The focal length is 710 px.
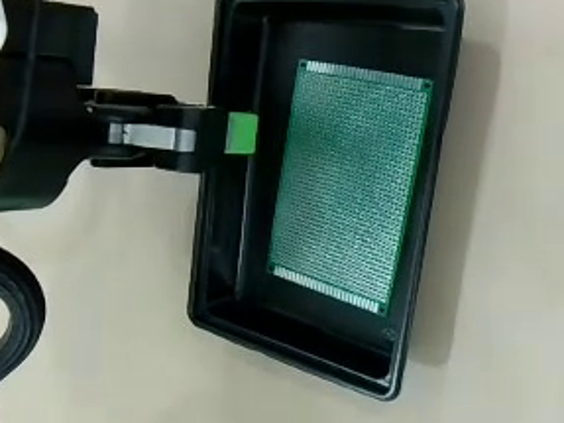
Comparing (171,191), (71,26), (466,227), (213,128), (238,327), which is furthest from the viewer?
(171,191)

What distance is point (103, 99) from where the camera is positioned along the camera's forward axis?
0.948 ft

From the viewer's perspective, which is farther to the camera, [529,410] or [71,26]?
[529,410]

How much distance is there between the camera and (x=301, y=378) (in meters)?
0.39

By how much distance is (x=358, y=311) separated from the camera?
36.1cm

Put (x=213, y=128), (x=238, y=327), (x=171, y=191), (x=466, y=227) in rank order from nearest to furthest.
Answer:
1. (x=213, y=128)
2. (x=466, y=227)
3. (x=238, y=327)
4. (x=171, y=191)

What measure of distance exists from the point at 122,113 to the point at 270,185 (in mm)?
124

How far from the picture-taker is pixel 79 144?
27.6 cm

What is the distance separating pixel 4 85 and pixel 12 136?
0.065ft

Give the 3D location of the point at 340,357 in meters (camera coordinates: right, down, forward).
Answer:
(0.030, 0.073, 0.349)

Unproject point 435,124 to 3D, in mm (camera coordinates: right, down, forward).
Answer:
(66, -38, 300)

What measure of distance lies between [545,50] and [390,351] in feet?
0.55

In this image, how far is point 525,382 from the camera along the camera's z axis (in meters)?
0.31

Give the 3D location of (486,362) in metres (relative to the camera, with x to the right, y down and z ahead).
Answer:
(0.098, 0.071, 0.319)

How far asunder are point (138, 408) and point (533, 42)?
1.173 feet

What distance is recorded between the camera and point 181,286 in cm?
44.4

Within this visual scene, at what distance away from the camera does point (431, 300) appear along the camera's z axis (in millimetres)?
337

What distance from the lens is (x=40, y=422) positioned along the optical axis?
572mm

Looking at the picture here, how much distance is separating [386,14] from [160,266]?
223 mm

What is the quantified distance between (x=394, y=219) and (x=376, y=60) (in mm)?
80

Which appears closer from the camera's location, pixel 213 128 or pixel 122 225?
pixel 213 128

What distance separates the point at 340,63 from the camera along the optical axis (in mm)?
359

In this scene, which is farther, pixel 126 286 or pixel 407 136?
pixel 126 286
